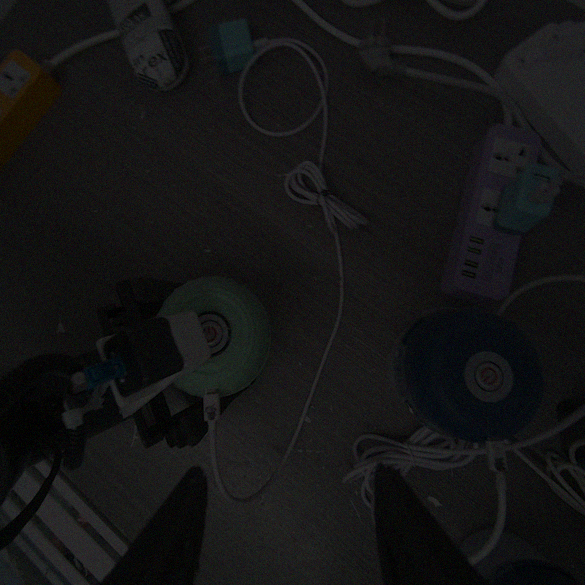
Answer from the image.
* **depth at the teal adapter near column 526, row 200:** 25.9 cm
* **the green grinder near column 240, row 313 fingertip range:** 14.6 cm
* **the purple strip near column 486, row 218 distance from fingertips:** 29.8 cm
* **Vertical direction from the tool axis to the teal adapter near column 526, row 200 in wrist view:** Up
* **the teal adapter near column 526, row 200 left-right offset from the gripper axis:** Right: 18.1 cm
